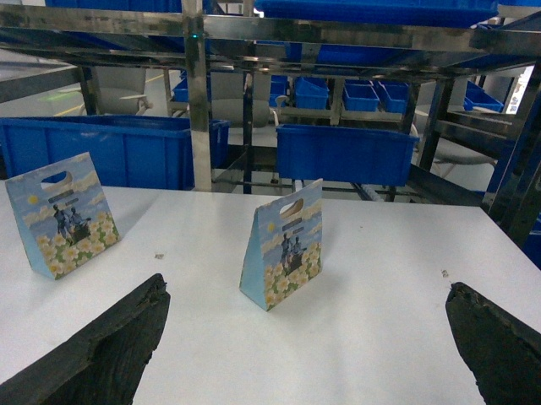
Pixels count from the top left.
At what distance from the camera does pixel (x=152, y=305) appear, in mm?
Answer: ~88 millimeters
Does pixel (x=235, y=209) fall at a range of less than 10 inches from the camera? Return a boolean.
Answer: false
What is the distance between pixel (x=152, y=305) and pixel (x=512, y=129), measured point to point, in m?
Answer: ~0.858 meters
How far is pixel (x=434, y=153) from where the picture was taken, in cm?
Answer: ~127.9 centimeters
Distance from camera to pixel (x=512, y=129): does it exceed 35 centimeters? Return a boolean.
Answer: true
